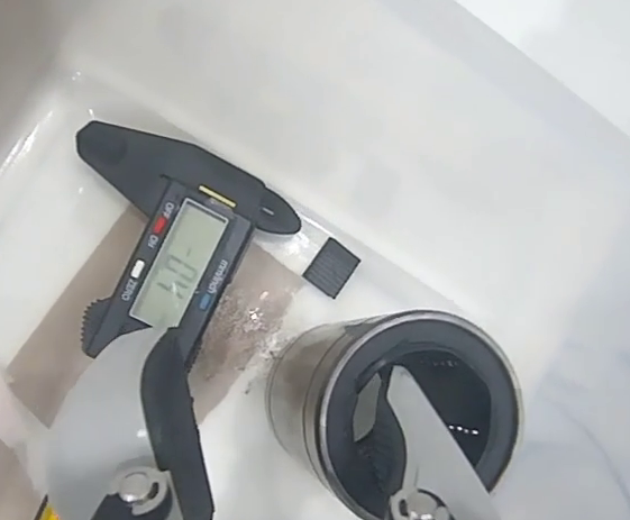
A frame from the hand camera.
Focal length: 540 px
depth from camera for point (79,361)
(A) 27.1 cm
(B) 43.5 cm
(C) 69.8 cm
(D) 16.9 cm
(D) 16.9 cm
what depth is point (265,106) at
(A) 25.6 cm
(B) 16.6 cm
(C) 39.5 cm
(B) 16.6 cm
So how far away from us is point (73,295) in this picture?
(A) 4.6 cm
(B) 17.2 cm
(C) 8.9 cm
(B) 17.2 cm
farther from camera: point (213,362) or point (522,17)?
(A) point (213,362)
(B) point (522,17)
(B) point (522,17)
